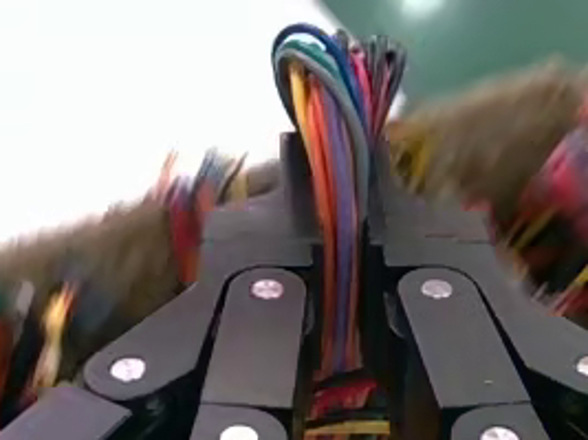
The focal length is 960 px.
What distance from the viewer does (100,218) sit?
1.179 ft

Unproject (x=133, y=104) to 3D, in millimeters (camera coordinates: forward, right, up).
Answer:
(684, -116, 83)

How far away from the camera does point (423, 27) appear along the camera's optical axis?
191.0cm

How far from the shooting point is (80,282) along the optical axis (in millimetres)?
345

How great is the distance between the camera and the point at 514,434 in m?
0.091

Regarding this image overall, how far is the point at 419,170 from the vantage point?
1.278ft

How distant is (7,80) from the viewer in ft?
2.308

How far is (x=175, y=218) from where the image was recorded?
0.337m

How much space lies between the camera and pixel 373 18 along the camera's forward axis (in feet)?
6.312

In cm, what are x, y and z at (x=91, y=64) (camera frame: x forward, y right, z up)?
(71.3, -15.3, 11.7)

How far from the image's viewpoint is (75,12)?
0.755 metres
